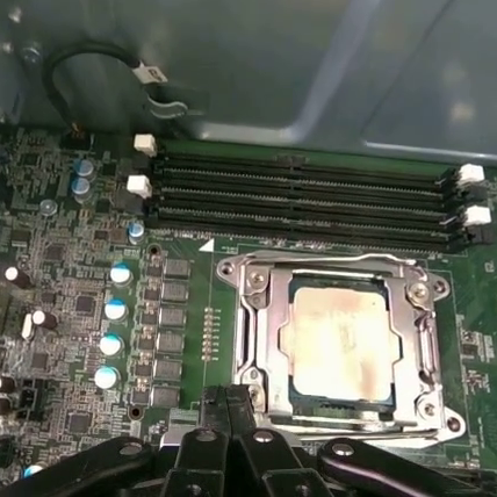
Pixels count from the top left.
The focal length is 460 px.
If the cpu at x=339, y=340 were pushed directly away from the socket at x=260, y=324, would it move to the left or right in the image?

right

If the socket at x=260, y=324 were shoved straight away from the cpu at x=339, y=340, which way would it slide in the camera's view, right or left?

left

